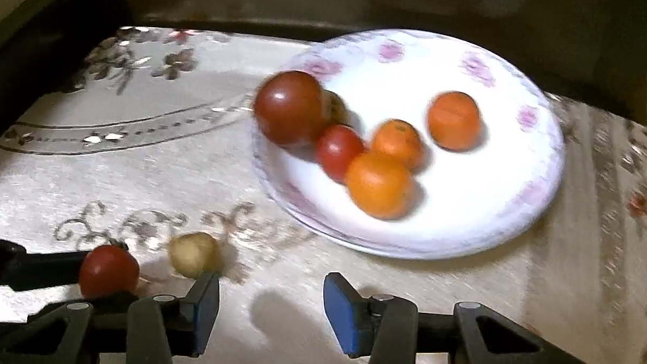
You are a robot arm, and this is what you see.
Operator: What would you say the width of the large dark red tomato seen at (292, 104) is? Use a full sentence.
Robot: Measured across, the large dark red tomato seen at (292, 104) comes to 0.040 m.
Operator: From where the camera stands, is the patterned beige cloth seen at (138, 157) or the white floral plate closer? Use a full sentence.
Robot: Between the patterned beige cloth seen at (138, 157) and the white floral plate, the lens is nearest to the white floral plate.
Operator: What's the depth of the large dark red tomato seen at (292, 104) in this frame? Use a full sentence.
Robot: In this image, the depth of the large dark red tomato seen at (292, 104) is roughly 0.200 m.
